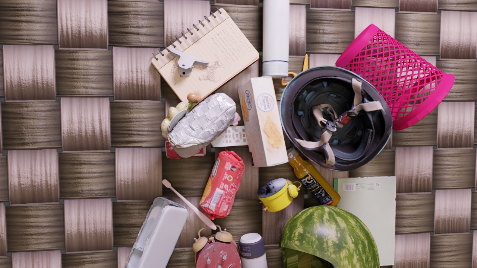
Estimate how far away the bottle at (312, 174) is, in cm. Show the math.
Edge pixels: (286, 151), (336, 206)
Physical size ≈ 19.3 cm
Size in the image = √((336 - 286)² + (206 - 151)²) = 74 px
Focal length ≈ 340 px
Depth = focal length × physical size / size in the image = 340 × 19.3 / 74 = 88.7 cm
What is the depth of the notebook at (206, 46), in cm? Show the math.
Edge pixels: (168, 84), (240, 30)
Physical size ≈ 22.4 cm
Size in the image = √((240 - 168)² + (84 - 30)²) = 90 px
Depth = focal length × physical size / size in the image = 340 × 22.4 / 90 = 84.6 cm
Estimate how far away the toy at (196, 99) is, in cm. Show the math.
Edge pixels: (189, 93), (240, 119)
Physical size ≈ 14.4 cm
Size in the image = √((240 - 189)² + (119 - 93)²) = 57 px
Depth = focal length × physical size / size in the image = 340 × 14.4 / 57 = 85.9 cm
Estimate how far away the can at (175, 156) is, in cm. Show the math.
Edge pixels: (165, 148), (206, 153)
Physical size ≈ 10.2 cm
Size in the image = √((206 - 165)² + (153 - 148)²) = 41 px
Depth = focal length × physical size / size in the image = 340 × 10.2 / 41 = 84.6 cm
